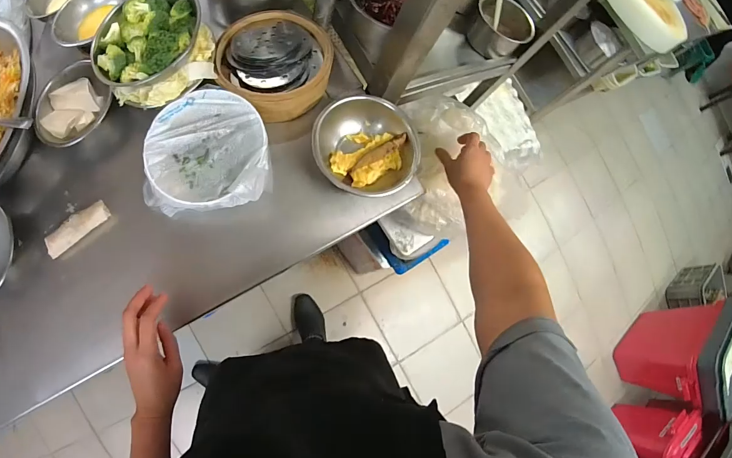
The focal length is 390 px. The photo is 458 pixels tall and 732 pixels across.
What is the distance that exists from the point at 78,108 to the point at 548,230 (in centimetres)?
165.9

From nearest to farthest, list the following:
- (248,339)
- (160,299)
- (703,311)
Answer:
(160,299) → (248,339) → (703,311)

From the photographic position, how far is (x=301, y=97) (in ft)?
1.691

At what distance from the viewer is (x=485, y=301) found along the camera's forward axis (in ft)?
1.278

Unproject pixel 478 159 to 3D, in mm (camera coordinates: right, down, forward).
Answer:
(183, -114, 603)

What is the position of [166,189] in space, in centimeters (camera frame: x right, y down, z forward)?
(-25.3, -5.3, 44.3)

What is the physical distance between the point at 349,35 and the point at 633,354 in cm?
195.4

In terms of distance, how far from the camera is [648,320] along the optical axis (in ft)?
5.419

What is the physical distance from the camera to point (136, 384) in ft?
1.160

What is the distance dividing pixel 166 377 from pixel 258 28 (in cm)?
50.3

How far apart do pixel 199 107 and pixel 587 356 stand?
74.42 inches

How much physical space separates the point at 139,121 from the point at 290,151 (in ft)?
0.843

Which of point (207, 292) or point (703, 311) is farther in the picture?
point (703, 311)

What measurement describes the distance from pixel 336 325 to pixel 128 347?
3.322ft

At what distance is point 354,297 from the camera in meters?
1.361

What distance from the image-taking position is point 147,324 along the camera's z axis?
0.364 m

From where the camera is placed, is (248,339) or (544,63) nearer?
(248,339)

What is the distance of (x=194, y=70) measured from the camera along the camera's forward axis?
471 mm

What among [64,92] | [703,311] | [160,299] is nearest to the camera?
[160,299]

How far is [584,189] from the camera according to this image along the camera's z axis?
1676 millimetres

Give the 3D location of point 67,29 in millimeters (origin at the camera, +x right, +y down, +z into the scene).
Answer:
(-478, -337, 423)

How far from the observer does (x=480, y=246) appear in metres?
0.459
